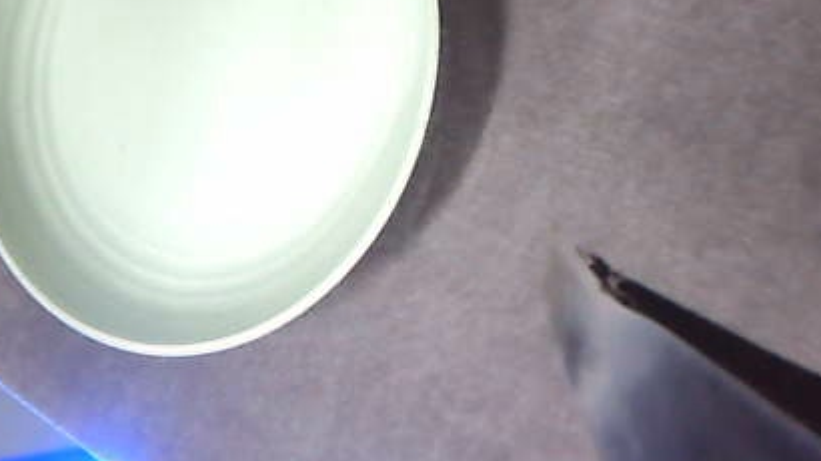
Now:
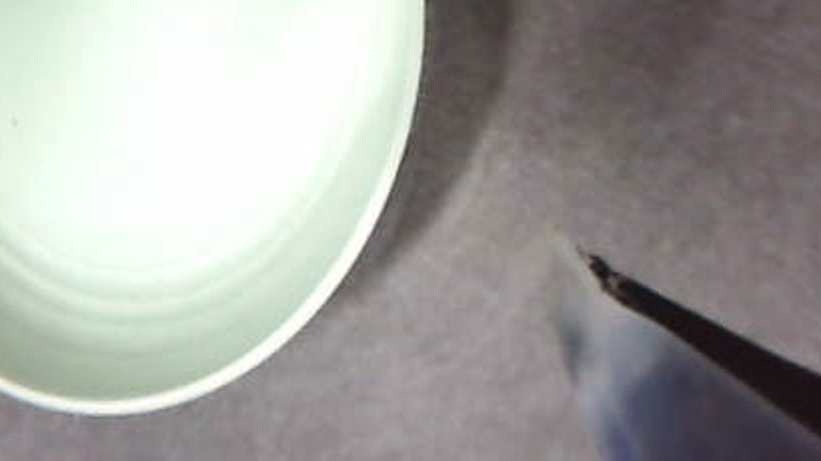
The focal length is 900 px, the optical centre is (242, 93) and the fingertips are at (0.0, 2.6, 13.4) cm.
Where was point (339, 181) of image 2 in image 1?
[381, 159]
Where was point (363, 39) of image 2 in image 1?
[394, 53]
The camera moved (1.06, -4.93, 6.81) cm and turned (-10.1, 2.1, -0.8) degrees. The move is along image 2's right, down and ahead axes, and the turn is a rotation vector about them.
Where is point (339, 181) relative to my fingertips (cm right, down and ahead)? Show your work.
Match in image 1: (381, 159)
Lens distortion: small
With the camera's turn undone = (381, 159) rotated by (10.1, -2.1, 0.8) degrees = (348, 2)
Parallax in y = 2 − 181 = -179 px
Pixels from centre = 2 − 93 = -91 px
Depth = (focal length × move down − pixels from centre × move ahead) ÷ parallax = (900 × (-4.93) − (-91) × 6.81) ÷ (-179) = (-4437 − (-619.71)) ÷ (-179) = -3817.29 ÷ (-179) = 21.3 cm
Right of the camera = (x − centre x) × depth ÷ focal length = (339 − 242) × 21.3 ÷ 900 = 2.3 cm
Down from the camera = (y − centre y) × depth ÷ focal length = (181 − 93) × 21.3 ÷ 900 = 2.1 cm
Offset = (right, down, depth) − fingertips = (2.3, 2.1, 21.3) − (0.0, 2.6, 13.4) = (2.3, -0.5, 7.9) cm
Between the fingers? no
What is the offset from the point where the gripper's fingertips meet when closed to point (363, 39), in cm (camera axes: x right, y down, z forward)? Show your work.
Match in image 1: (394, 53)
Lens distortion: small
With the camera's turn undone = (394, 53) rotated by (10.1, -2.1, 0.8) degrees = (365, -106)
Parallax in y = -106 − 39 = -145 px
Pixels from centre = -106 − 93 = -199 px
Depth = (focal length × move down − pixels from centre × move ahead) ÷ parallax = (900 × (-4.93) − (-199) × 6.81) ÷ (-145) = (-4437 − (-1355.19)) ÷ (-145) = -3081.81 ÷ (-145) = 21.3 cm
Right of the camera = (x − centre x) × depth ÷ focal length = (363 − 242) × 21.3 ÷ 900 = 2.9 cm
Down from the camera = (y − centre y) × depth ÷ focal length = (39 − 93) × 21.3 ÷ 900 = -1.3 cm
Offset = (right, down, depth) − fingertips = (2.9, -1.3, 21.3) − (0.0, 2.6, 13.4) = (2.9, -3.9, 7.9) cm
Between the fingers? no
